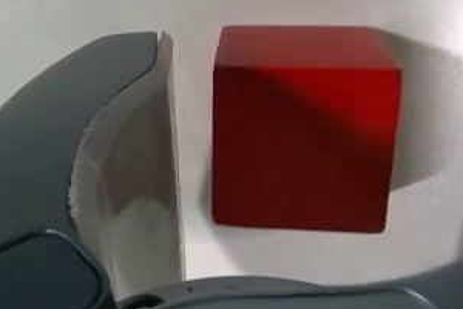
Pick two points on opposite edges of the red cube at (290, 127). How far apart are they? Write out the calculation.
Actual size ≈ 3.9 cm
Edge pixels: (213, 125), (397, 131)
Size in pixels = √((397 − 213)² + (131 − 125)²) = 184 px
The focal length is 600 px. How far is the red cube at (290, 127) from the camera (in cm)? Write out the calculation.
Depth = focal length × actual size ÷ size in pixels = 600 × 3.9 ÷ 184 = 12.7 cm
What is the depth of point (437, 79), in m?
0.16
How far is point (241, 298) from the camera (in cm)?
6.1
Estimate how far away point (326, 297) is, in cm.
6.0
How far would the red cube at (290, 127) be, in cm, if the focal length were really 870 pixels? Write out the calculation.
Depth = focal length × actual size ÷ size in pixels = 870 × 3.9 ÷ 184 = 18.4 cm
